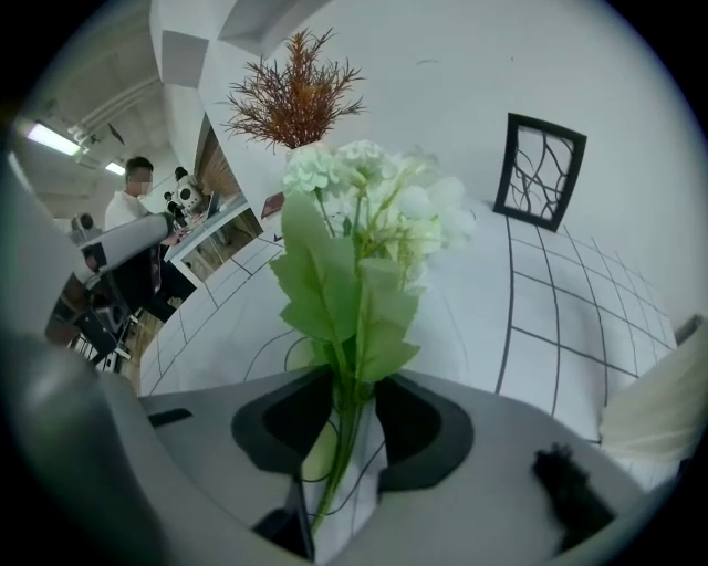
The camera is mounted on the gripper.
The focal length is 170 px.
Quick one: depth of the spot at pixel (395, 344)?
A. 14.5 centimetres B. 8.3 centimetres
B.

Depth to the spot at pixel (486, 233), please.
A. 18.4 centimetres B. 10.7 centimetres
A.

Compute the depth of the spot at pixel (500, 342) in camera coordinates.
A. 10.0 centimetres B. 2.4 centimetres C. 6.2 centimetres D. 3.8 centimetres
A.

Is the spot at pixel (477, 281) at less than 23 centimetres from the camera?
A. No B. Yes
B.

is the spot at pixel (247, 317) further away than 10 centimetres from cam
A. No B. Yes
B.

